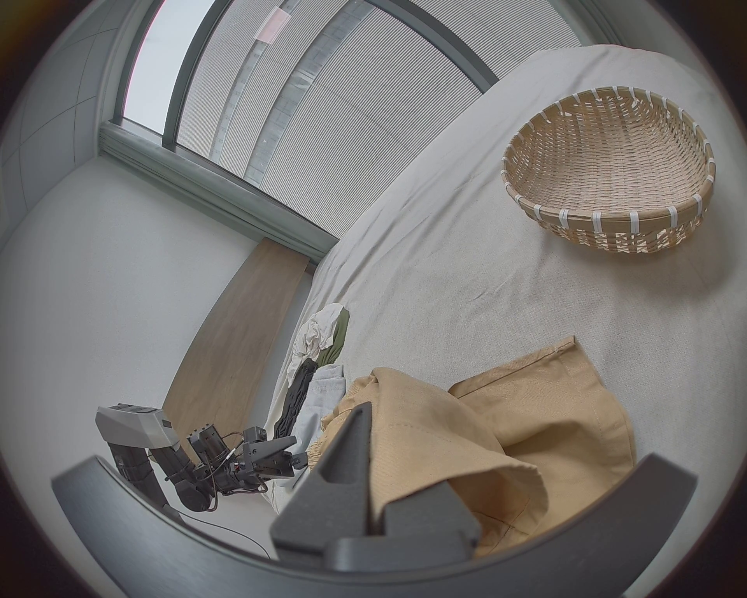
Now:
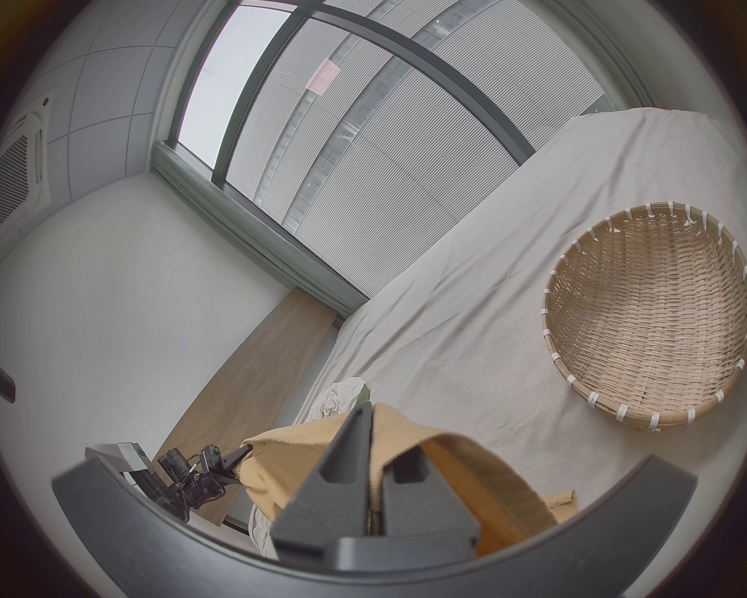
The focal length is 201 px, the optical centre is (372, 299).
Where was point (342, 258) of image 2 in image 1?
[308, 201]
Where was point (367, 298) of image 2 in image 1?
[337, 239]
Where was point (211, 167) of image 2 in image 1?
[161, 133]
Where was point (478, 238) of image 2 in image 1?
[443, 156]
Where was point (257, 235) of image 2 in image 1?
[217, 190]
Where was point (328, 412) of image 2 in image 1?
[311, 341]
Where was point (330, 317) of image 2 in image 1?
[302, 263]
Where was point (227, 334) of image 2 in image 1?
[201, 295]
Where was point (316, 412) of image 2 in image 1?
[299, 345]
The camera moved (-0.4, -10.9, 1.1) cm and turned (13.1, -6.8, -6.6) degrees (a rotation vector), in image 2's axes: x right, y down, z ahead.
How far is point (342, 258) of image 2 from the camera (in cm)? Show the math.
In image 1: (308, 201)
Lens distortion: too large to triangulate
Estimated depth ≈ 142.7 cm
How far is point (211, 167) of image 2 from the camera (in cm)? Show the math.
In image 1: (161, 133)
Lens distortion: too large to triangulate
Estimated depth ≈ 125.8 cm
